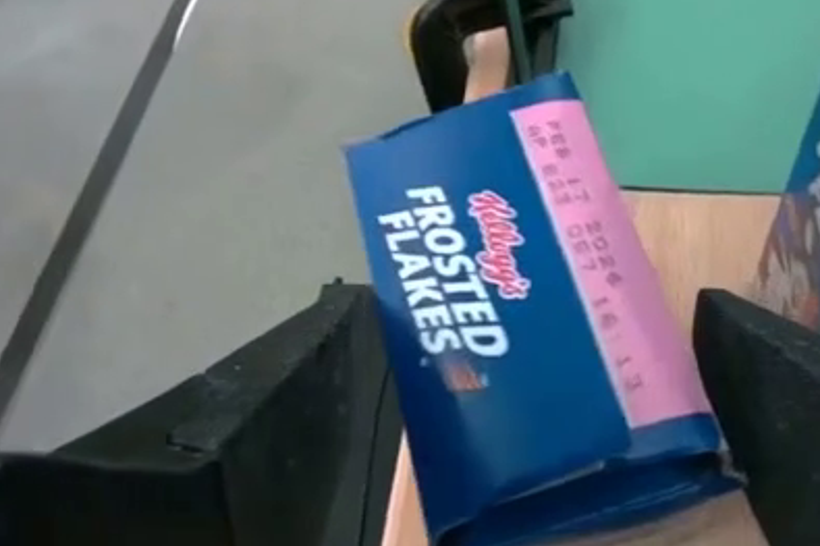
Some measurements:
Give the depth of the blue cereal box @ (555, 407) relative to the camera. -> 8.7 cm
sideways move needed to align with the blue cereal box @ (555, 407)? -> right by 0.1 cm
